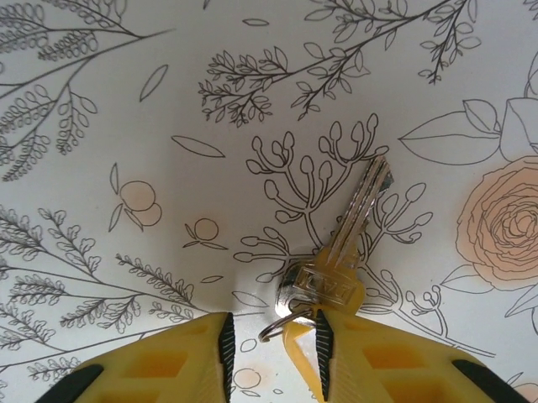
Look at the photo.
how far forward along the gripper's pointing direction is the key at [324, 280] relative to the finger tips
I need it in centimetres. Answer in JSON.
Answer:
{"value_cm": 0.6}
Vertically, in the gripper's view, how far is the key at [324, 280] from the jaws' center line in centimetres? Answer in JSON. Use signs: + is down.
Answer:
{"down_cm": -1.2}
how far is the key at [324, 280] off the gripper centerline, left or right in centimetres? Answer in JSON. Positive means right.
Answer:
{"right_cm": 1.4}
